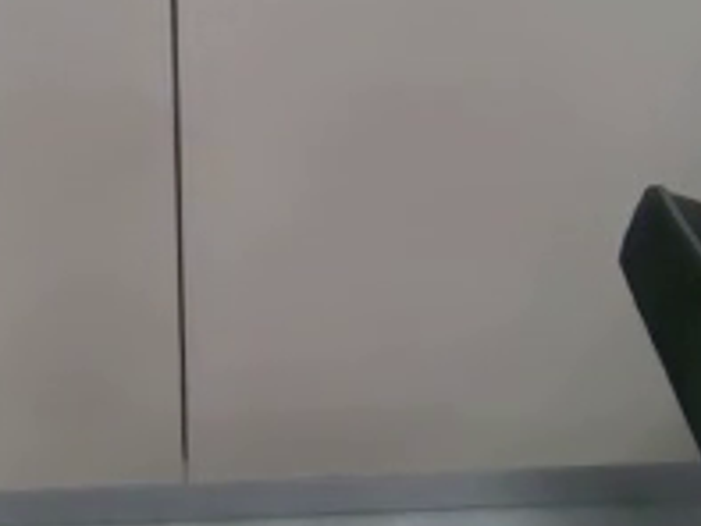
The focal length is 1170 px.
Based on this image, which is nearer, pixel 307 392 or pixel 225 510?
pixel 307 392

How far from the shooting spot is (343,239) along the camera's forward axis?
67.4cm

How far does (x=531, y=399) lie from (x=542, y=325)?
67 mm

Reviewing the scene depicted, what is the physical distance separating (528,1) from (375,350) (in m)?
0.244

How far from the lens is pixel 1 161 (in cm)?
59.5

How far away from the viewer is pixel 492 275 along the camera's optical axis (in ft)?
2.330

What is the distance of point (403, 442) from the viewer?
2.626 ft

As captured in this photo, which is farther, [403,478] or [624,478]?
[624,478]

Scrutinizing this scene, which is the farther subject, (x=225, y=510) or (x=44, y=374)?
(x=225, y=510)

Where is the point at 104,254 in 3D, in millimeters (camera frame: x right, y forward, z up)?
(-142, 649, 5)

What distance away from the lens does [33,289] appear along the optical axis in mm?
657

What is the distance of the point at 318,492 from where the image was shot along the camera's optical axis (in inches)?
35.36

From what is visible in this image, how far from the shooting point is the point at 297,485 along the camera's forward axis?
2.915 feet

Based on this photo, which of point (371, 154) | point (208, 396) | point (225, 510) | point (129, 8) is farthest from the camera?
point (225, 510)

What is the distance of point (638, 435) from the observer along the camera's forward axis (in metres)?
0.829

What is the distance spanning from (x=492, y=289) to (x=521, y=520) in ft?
0.944

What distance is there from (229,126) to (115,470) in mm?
288

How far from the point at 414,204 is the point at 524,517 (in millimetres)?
371

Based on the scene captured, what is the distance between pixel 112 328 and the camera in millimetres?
689

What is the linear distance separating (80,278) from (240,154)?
124mm

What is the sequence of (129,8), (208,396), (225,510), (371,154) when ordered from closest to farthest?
(129,8) < (371,154) < (208,396) < (225,510)

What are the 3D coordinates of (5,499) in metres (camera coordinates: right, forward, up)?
(-0.266, 0.854, -0.184)

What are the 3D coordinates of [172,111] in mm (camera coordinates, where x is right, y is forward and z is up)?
(-94, 596, 79)
